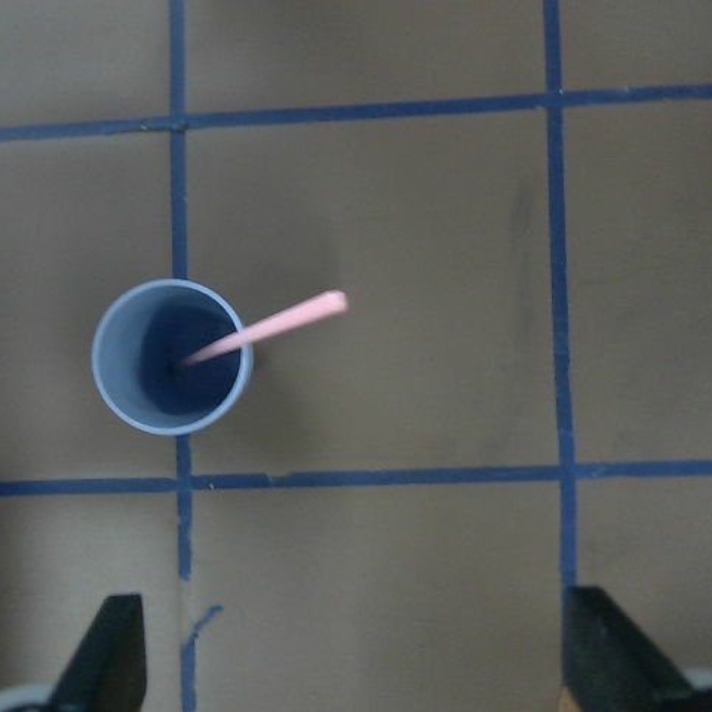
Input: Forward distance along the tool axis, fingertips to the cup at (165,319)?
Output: Still 0.263 meters.
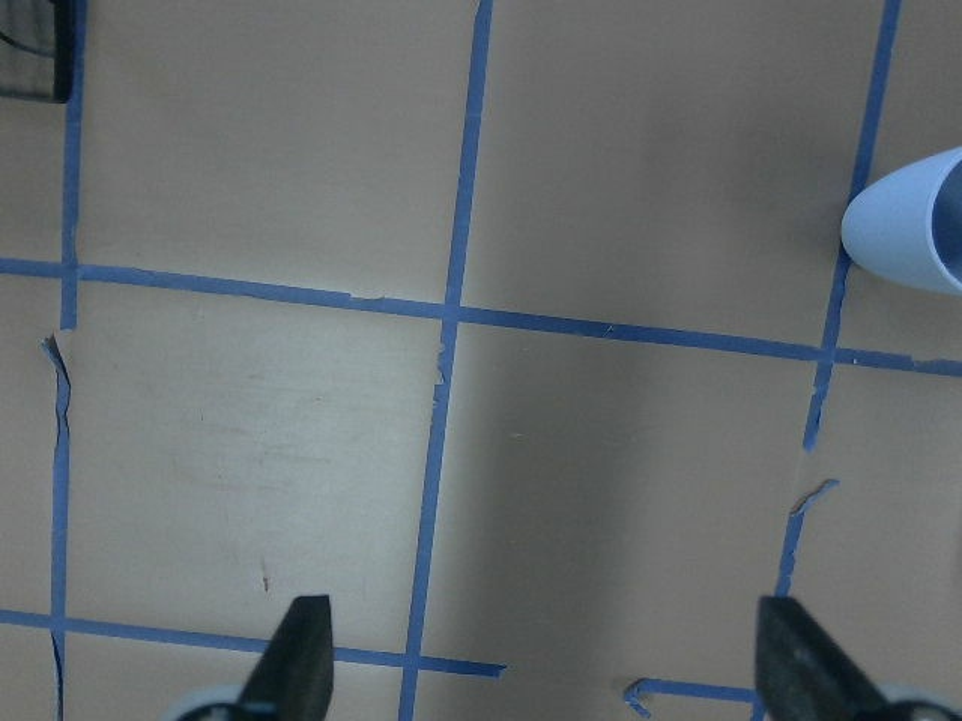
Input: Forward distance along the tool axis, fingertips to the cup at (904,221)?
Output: Still 0.198 meters.
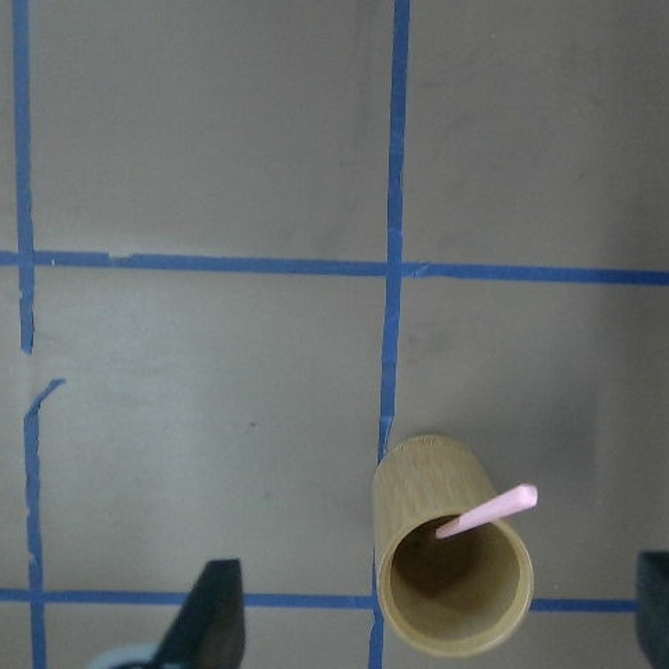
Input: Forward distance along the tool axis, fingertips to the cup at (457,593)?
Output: Still 0.214 meters.
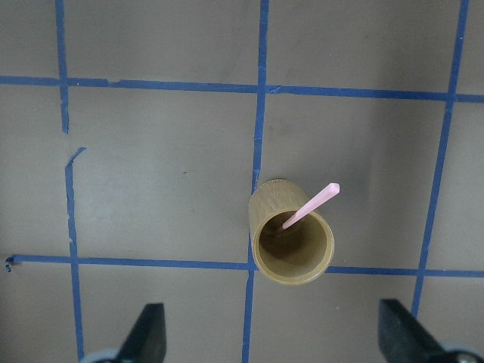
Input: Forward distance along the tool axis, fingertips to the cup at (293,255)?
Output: Still 0.237 meters.
